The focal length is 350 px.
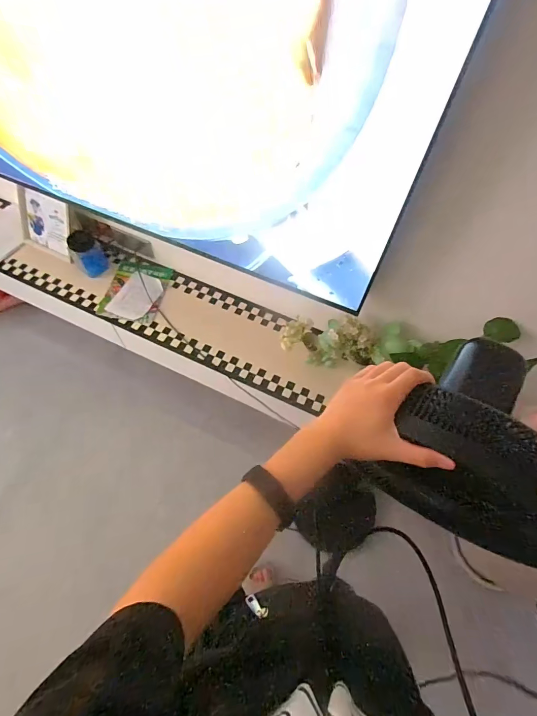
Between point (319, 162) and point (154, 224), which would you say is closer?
point (319, 162)

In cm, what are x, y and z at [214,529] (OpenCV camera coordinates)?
(-5.2, 16.7, 34.4)

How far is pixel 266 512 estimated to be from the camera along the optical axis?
0.369m

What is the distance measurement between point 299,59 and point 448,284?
2.377 ft

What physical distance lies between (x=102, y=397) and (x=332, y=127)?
135.6 cm

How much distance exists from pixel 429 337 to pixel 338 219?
551 mm

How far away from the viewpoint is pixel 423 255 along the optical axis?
1.063 m

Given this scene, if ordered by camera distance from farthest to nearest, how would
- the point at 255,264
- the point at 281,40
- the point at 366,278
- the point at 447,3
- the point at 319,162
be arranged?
1. the point at 255,264
2. the point at 366,278
3. the point at 319,162
4. the point at 281,40
5. the point at 447,3

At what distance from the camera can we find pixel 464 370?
553 mm

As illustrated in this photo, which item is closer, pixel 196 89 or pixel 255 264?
pixel 196 89

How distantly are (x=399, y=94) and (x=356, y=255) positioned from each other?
1.075ft

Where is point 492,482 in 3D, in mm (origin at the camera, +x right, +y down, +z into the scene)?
(340, 189, 540)

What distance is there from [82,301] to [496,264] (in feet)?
4.431

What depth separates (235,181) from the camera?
873mm

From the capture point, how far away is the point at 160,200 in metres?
1.033

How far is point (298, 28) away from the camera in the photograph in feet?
1.802

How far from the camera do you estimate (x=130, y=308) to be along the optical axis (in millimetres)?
1324

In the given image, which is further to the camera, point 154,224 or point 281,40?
point 154,224

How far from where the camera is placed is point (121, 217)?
1.129m

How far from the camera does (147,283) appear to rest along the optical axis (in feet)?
4.479

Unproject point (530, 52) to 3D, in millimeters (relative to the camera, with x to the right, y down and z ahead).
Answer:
(550, -643, 746)

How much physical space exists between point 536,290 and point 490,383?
541mm

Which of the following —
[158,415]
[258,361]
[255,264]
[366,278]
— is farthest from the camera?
[158,415]
